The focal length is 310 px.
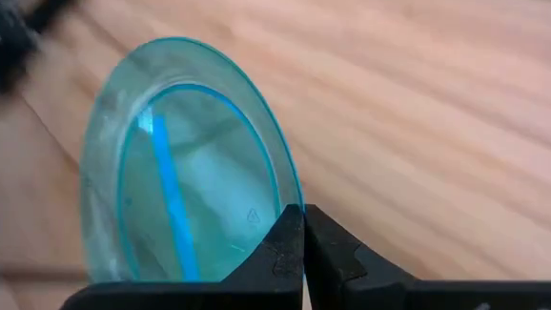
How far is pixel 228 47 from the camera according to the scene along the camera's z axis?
34.6 centimetres

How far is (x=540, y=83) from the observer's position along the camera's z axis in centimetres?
22.6

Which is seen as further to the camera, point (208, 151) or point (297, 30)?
point (297, 30)

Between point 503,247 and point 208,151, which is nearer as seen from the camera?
point 208,151

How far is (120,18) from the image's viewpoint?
17.39 inches

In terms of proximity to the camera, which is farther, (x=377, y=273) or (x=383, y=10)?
(x=383, y=10)

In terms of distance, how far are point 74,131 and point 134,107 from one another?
28.5 centimetres

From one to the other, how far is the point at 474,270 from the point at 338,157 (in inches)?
4.74

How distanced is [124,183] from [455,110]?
0.237m

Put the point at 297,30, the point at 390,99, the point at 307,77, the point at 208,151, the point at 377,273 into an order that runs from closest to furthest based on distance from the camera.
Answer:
the point at 377,273 → the point at 208,151 → the point at 390,99 → the point at 307,77 → the point at 297,30

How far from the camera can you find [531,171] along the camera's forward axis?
0.206m

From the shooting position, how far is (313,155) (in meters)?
0.263

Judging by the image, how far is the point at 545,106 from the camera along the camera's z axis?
0.219 metres

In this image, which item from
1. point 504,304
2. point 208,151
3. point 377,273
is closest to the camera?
point 504,304

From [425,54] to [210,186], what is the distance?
8.83 inches

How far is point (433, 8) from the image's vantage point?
0.280 m

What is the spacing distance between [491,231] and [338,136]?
12.6 centimetres

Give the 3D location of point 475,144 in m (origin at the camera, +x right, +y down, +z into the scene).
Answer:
(0.146, -0.008, 0.225)

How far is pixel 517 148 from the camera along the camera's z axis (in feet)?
0.704

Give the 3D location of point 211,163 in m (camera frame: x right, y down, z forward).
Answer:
(-0.030, 0.004, 0.144)

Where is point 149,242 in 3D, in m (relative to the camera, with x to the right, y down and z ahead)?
(-0.062, 0.043, 0.151)

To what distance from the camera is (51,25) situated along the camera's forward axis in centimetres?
50.1

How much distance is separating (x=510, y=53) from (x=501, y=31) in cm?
2.2
